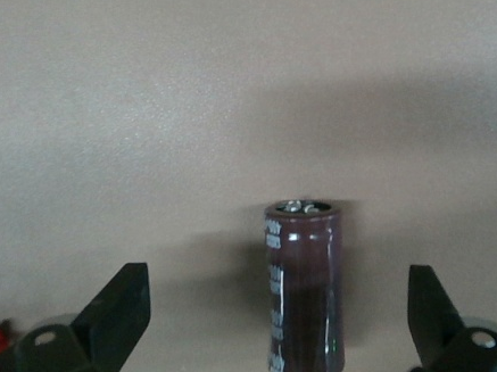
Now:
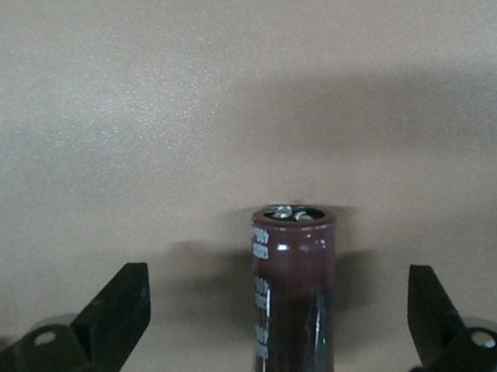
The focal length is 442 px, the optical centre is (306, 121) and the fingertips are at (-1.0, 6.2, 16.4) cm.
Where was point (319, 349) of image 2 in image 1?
[329, 332]
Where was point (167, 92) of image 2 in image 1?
[184, 100]
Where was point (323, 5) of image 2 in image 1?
[324, 15]
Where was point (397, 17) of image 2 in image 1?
[393, 24]
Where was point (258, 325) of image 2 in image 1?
[273, 310]
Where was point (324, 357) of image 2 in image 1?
[335, 340]
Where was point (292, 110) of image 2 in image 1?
[299, 113]
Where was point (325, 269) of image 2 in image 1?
[333, 256]
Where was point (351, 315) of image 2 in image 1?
[358, 301]
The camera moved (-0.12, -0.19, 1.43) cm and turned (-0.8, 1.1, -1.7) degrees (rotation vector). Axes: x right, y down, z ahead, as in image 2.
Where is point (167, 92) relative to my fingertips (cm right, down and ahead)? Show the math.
Match in image 1: (184, 100)
Lens distortion: small
Corrected for the turn = (184, 100) rotated by (0.8, -1.1, 1.7) degrees = (175, 90)
Parallax in x = 175 - 167 = 8 px, too small to triangulate
Depth by eye ≈ 16.7 cm
Right of the camera = (x - centre x) × depth / focal length = (167 - 306) × 16.7 / 442 = -5.3 cm
Down from the camera = (y - centre y) × depth / focal length = (92 - 121) × 16.7 / 442 = -1.1 cm
Offset = (right, down, depth) - fingertips = (-5.3, -1.1, 16.7) - (-1.0, 6.2, 16.4) = (-4.3, -7.3, 0.3) cm
Is that point where the fingertips would close? no
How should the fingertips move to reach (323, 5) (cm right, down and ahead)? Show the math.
Match in image 1: (324, 15)
Lens distortion: small
Corrected for the turn = (324, 15) rotated by (0.8, -1.1, 1.7) degrees = (319, 9)
Parallax in x = 319 - 323 = -4 px, too small to triangulate
Depth by eye ≈ 16.5 cm
Right of the camera = (x - centre x) × depth / focal length = (323 - 306) × 16.5 / 442 = 0.6 cm
Down from the camera = (y - centre y) × depth / focal length = (5 - 121) × 16.5 / 442 = -4.3 cm
Offset = (right, down, depth) - fingertips = (0.6, -4.3, 16.5) - (-1.0, 6.2, 16.4) = (1.6, -10.5, 0.1) cm
Is that point where the fingertips would close? no
